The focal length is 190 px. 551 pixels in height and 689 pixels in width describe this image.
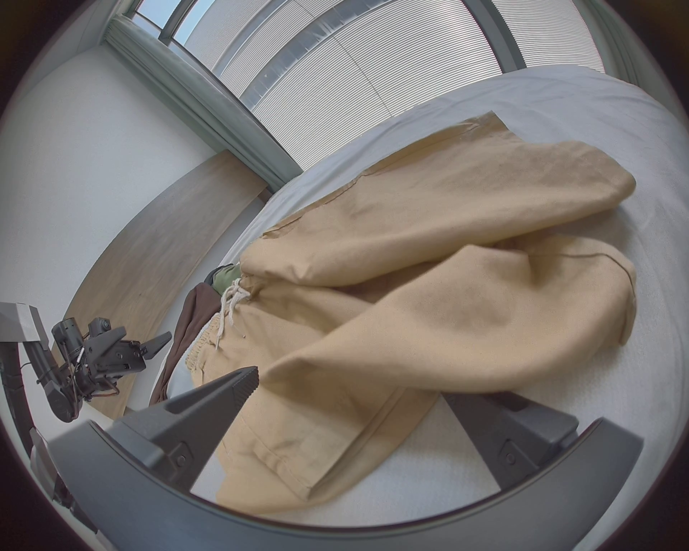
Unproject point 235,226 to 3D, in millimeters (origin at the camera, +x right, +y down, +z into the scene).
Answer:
(-611, -276, 935)

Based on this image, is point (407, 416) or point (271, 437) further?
point (271, 437)

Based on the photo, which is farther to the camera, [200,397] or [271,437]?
[271,437]

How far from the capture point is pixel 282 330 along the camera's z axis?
0.501ft

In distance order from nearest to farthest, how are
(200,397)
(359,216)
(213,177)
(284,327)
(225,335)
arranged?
(200,397)
(284,327)
(359,216)
(225,335)
(213,177)

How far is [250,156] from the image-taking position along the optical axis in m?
0.973

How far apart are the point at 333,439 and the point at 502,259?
0.123m

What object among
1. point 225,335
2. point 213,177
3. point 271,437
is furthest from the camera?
point 213,177

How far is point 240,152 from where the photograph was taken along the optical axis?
95.1 centimetres

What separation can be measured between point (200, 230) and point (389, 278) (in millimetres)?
1029

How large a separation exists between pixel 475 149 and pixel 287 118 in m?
1.197

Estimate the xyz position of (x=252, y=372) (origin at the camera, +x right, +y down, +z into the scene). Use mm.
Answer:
(-48, 50, 84)

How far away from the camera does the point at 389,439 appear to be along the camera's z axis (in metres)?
0.068

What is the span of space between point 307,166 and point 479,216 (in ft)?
4.206

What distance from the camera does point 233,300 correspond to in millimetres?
239

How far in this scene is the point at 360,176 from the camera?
25.9 centimetres

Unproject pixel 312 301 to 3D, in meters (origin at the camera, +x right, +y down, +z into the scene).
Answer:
(-0.022, 0.018, 0.130)

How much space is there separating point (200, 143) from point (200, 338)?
1.390 m

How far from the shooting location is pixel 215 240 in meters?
0.822

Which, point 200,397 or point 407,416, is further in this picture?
point 407,416

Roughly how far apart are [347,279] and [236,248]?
0.789m

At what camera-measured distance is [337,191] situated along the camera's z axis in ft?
0.959

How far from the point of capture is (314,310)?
0.424 ft
